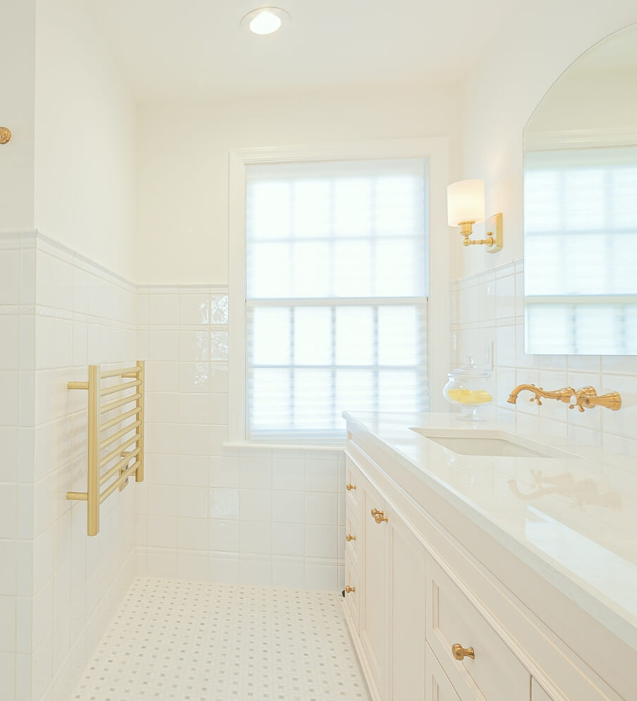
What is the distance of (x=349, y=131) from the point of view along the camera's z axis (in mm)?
2293

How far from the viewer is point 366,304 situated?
232 cm

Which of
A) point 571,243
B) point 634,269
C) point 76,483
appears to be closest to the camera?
point 634,269

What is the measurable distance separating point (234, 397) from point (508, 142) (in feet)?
5.58

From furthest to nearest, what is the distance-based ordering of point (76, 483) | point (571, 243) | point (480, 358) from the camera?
point (480, 358), point (76, 483), point (571, 243)

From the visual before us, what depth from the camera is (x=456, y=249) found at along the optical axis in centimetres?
228

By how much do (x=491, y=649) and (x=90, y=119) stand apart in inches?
84.3

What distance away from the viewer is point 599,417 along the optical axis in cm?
127

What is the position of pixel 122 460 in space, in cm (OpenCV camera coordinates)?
(-81, 46, 187)

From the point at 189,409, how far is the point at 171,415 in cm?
10

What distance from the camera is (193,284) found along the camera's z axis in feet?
7.67

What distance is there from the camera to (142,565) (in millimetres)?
2372

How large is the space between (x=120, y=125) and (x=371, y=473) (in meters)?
1.97

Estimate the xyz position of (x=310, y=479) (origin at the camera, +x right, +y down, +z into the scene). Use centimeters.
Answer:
(-4, 65, 229)

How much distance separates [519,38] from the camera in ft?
5.67

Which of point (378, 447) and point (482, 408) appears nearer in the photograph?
point (378, 447)

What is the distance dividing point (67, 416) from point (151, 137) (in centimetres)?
157

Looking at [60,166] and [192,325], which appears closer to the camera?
[60,166]

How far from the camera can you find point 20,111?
1.38 metres

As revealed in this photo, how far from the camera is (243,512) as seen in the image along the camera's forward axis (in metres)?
2.32

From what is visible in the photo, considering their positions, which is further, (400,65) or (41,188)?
(400,65)

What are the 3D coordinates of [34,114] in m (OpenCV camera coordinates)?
(-0.88, -0.73, 1.38)

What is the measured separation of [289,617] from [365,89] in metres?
2.58
